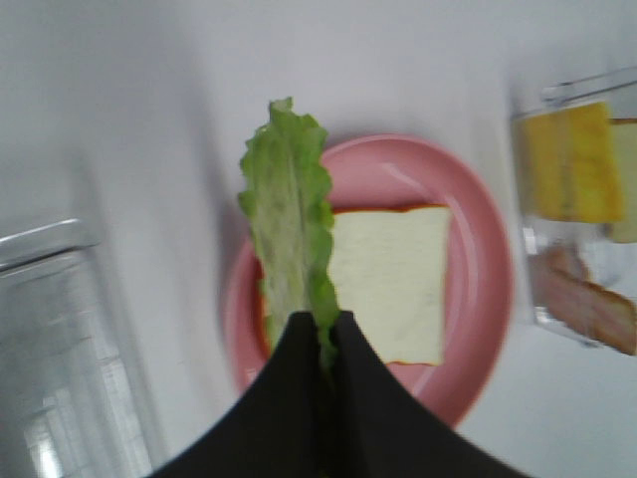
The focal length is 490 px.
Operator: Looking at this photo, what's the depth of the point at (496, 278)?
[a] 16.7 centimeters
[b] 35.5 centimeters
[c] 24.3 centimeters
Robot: [b]
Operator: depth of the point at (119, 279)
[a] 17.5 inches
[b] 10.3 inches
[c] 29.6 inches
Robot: [b]
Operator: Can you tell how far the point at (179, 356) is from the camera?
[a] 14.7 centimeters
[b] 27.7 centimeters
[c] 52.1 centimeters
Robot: [b]
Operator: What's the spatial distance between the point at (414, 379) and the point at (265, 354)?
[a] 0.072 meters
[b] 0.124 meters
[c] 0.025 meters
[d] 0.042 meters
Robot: [b]
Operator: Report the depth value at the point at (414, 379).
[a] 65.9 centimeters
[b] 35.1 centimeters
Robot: [b]
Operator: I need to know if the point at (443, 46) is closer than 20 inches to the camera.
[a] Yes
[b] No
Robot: [a]
